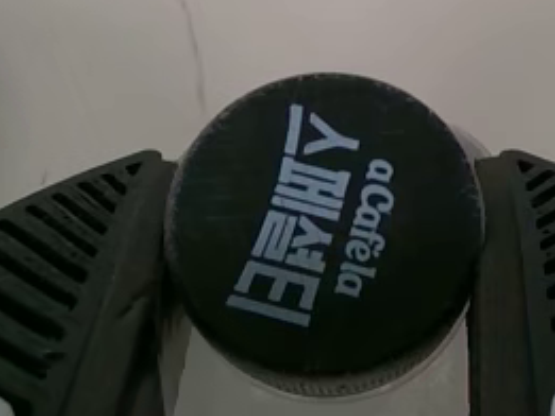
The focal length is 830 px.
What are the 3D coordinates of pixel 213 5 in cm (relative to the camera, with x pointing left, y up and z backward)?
(2.5, 8.0, -32.5)

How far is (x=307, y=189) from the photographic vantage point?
0.10 m

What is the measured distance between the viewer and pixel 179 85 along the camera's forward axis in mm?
317

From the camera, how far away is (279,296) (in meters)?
0.10

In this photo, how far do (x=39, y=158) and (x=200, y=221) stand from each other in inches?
8.71

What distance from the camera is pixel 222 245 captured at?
102 millimetres

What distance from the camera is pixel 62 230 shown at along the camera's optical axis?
0.357 feet

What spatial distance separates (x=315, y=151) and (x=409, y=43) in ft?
0.74

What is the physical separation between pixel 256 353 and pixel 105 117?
231 mm

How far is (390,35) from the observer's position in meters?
0.32

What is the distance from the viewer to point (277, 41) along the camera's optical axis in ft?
1.05

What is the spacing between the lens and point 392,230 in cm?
10.0

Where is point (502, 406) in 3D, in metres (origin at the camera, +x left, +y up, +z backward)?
(-0.021, -0.018, -0.078)

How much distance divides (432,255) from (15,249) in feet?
0.16

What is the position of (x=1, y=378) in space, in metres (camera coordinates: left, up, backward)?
(0.026, -0.016, -0.085)

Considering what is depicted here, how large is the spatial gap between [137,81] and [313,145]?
22.4 centimetres

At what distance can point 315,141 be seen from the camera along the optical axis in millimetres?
106
